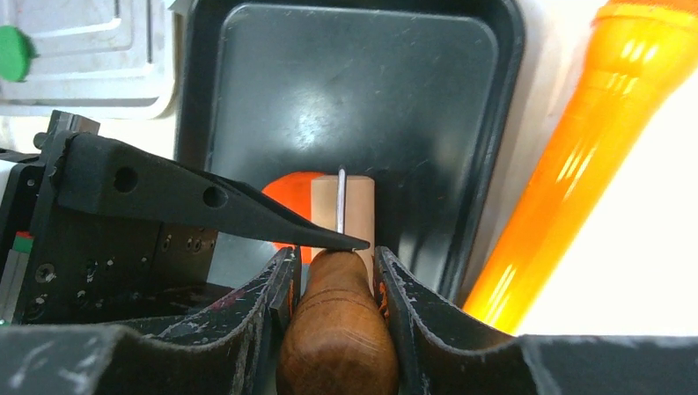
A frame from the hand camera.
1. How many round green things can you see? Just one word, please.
One
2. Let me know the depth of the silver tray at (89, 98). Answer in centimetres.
38.8cm
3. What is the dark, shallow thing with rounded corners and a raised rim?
A tray
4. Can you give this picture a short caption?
Robot gripper holding a wooden-handled tool
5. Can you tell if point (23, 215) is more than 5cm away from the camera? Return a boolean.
True
